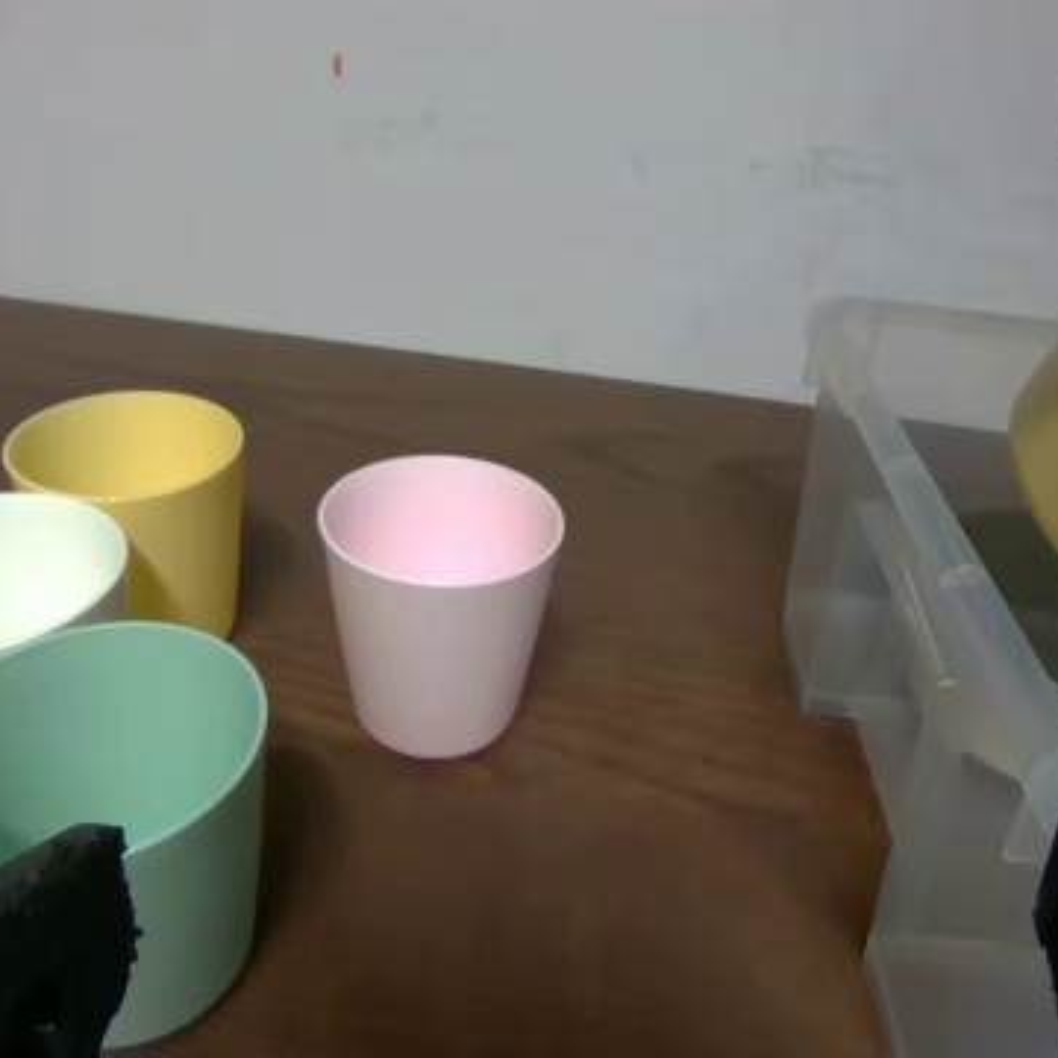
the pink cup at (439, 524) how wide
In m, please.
0.066 m

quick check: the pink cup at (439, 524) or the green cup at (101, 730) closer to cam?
The green cup

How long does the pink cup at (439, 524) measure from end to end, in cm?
10.1 cm

